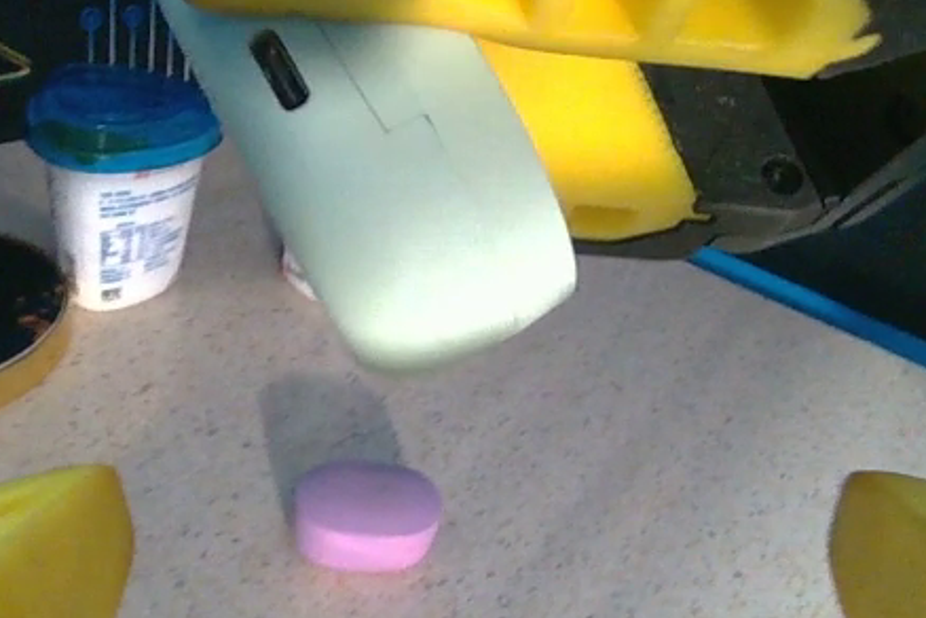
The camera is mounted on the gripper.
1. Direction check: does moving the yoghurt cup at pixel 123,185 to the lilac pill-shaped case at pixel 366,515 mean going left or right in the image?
Right.
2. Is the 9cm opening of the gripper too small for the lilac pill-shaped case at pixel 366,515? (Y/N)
N.
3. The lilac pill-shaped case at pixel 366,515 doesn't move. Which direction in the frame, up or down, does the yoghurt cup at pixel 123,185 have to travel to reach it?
Down.
